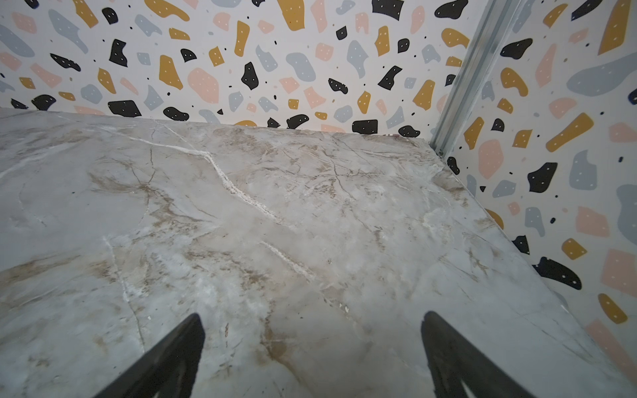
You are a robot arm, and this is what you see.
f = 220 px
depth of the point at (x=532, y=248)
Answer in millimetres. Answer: Estimated at 314 mm.
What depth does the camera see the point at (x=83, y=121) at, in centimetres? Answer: Approximately 40.5 cm.
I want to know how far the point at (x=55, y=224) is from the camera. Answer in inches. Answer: The point at (x=55, y=224) sits about 9.2 in away.
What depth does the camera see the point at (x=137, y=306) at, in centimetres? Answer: I'd say 18.1 cm.
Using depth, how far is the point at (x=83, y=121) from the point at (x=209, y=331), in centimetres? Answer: It comes to 47.0 cm.
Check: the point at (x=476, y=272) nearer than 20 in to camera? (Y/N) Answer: Y
